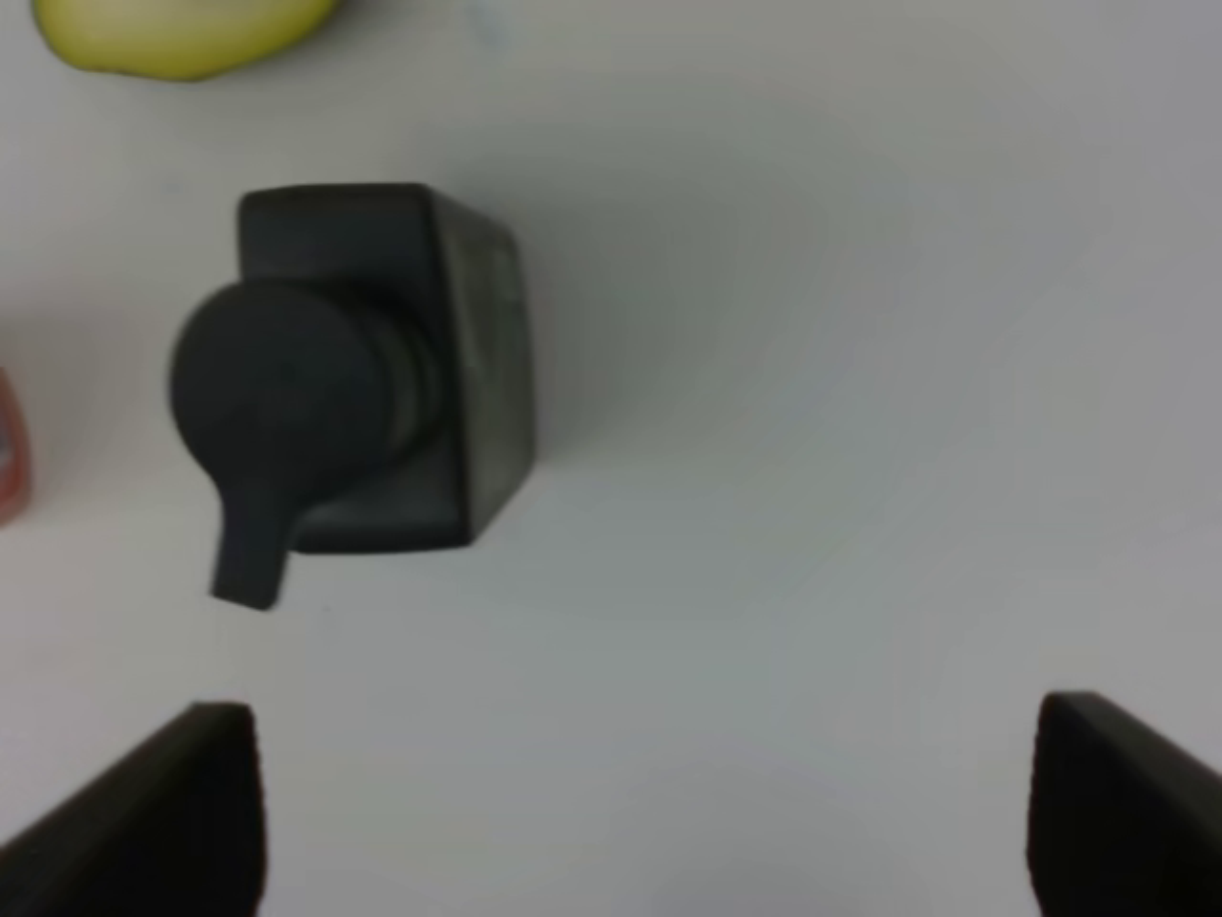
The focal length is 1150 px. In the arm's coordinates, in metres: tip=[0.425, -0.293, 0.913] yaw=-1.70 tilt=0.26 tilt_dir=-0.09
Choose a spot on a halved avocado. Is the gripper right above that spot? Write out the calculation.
Halved avocado: pixel (159, 39)
Where the gripper would land: (631, 492)
Offset right in the picture ≈ -0.107 m
Offset up in the picture ≈ 0.108 m
Picture right, in the arm's axes = (cos(yaw), sin(yaw)) = (cos(-1.70), sin(-1.70)) = (-0.129, -0.992)
Picture up, in the arm's axes = (-sin(yaw), cos(yaw)) = (0.992, -0.129)
Move = offset right · picture right + offset up · picture up = -0.107 · (-0.129, -0.992) + 0.108 · (0.992, -0.129) = (0.121, 0.092) m
Goal = tip + move = (0.425, -0.293) + (0.121, 0.092) = (0.546, -0.201) m
Length of the move = √(0.121² + 0.092²) = 0.152 m
Lined up (within 0.02 m)? 0.152 ≥ 0.02, so no
